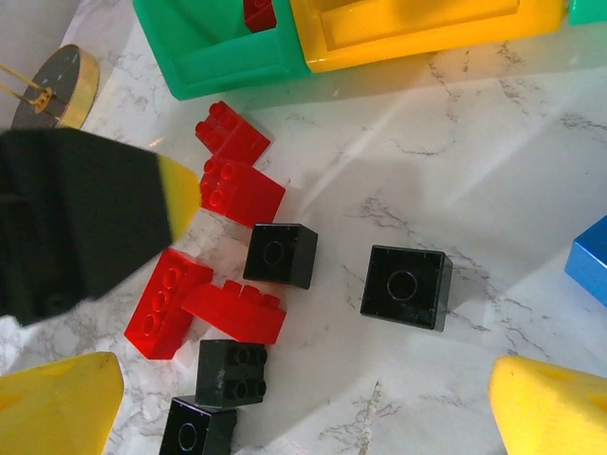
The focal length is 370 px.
The depth at the spot at pixel (565, 27) is 17.4 cm.
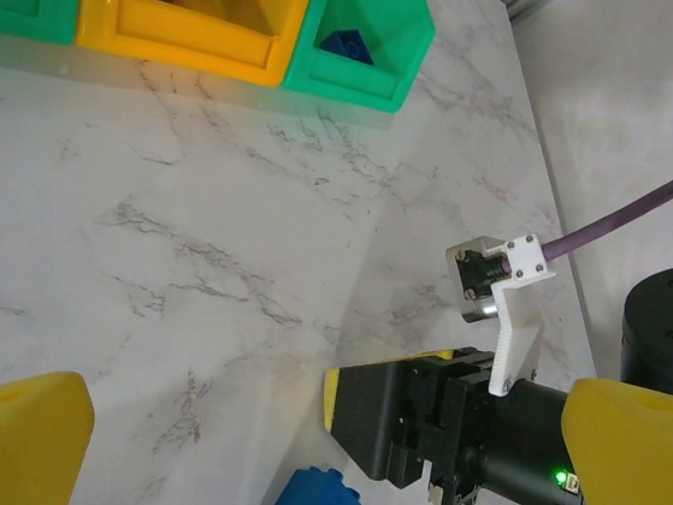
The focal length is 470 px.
The depth at the spot at pixel (650, 486) is 7.3 cm.
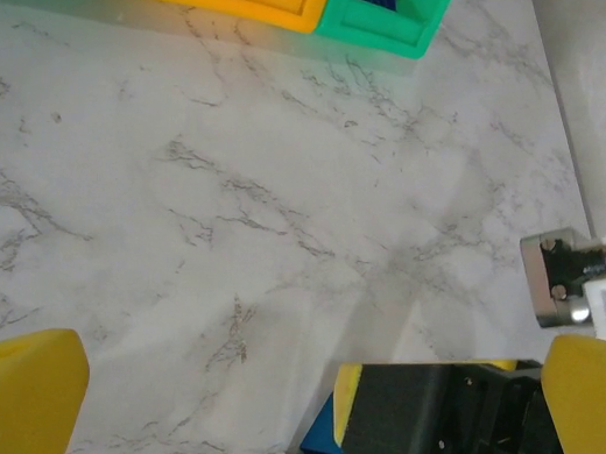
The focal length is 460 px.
The depth at the spot at pixel (113, 444) is 20.0 cm.
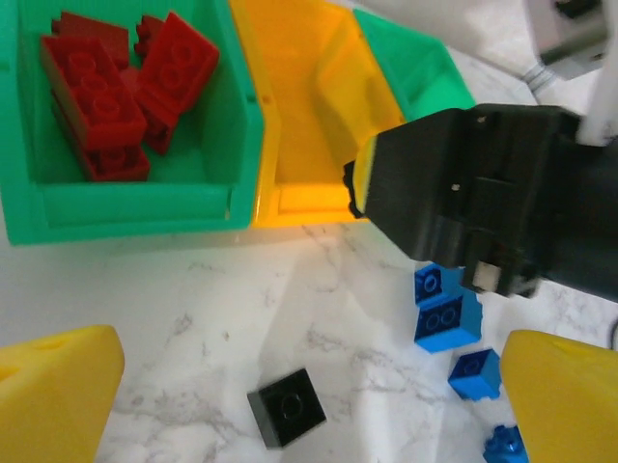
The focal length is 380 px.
The depth at the spot at pixel (316, 254) is 28.9 cm.
